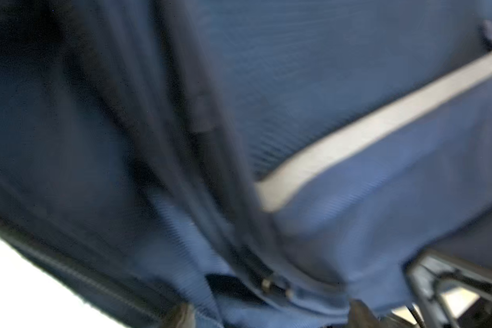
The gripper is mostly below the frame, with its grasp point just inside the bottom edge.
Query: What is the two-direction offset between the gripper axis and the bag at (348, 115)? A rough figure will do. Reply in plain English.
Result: Depth aside, aligning with the bag at (348, 115) needs a move of 3 centimeters right and 6 centimeters up.
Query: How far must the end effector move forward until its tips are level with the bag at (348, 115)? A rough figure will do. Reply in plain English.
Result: The along-axis distance from the fingertips to the bag at (348, 115) works out to 2 centimeters.
